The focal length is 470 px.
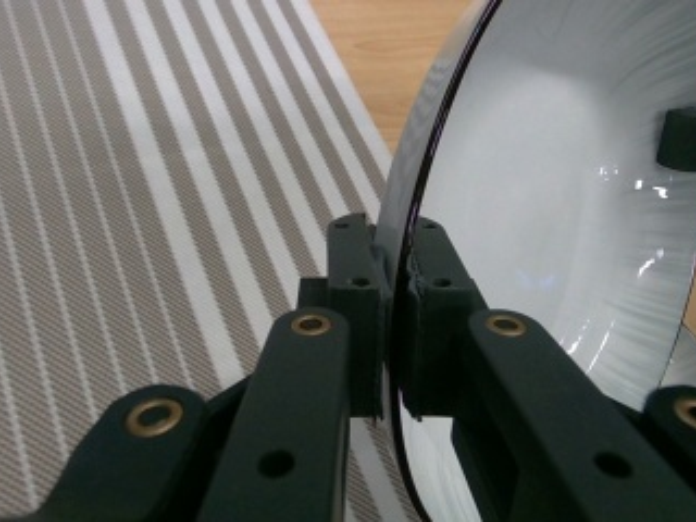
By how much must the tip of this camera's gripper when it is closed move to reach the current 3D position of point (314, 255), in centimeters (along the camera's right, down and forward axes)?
(-2.9, -0.9, 14.2)

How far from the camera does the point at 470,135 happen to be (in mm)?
144

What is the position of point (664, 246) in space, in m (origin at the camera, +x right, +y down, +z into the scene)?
(0.129, -0.006, 0.190)

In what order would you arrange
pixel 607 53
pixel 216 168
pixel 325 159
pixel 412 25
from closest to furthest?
pixel 607 53, pixel 216 168, pixel 325 159, pixel 412 25

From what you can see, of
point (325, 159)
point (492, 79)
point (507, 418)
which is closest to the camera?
point (507, 418)

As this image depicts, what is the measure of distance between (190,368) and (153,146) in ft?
0.389

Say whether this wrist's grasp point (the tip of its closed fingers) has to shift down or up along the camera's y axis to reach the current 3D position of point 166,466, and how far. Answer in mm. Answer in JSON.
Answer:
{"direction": "down", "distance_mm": 16}

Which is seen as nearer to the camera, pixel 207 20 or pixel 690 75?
pixel 690 75

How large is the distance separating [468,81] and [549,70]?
0.141 ft

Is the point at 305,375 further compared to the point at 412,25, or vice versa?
the point at 412,25

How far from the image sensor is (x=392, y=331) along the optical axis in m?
0.091

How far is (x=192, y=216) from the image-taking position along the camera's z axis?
0.238m

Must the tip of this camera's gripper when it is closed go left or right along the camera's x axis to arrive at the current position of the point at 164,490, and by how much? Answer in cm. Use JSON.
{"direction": "left", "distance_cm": 3.0}

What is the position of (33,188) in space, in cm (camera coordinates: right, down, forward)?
(-14.5, -3.4, 21.5)

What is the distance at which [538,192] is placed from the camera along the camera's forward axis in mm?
171

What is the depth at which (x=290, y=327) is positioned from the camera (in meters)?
0.075

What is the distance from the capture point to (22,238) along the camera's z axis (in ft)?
0.670

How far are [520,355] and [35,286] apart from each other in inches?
8.06

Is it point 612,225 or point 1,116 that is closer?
point 612,225

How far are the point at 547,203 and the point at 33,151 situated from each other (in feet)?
0.758

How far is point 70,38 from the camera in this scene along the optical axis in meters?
0.256

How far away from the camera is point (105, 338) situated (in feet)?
0.657

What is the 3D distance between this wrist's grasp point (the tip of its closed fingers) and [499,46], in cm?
7.9

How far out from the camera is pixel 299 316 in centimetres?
7.8

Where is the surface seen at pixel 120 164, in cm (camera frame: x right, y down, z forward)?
(-11.4, -4.9, 23.5)

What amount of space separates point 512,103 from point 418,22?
0.271 m

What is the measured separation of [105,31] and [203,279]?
16.1 centimetres
